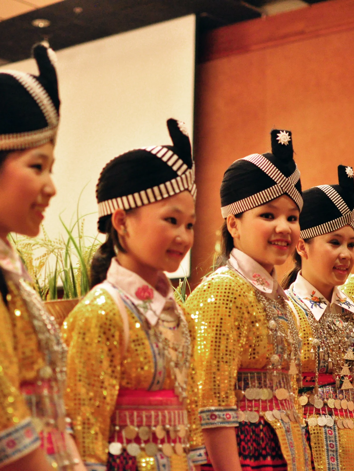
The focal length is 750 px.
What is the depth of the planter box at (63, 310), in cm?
250.6
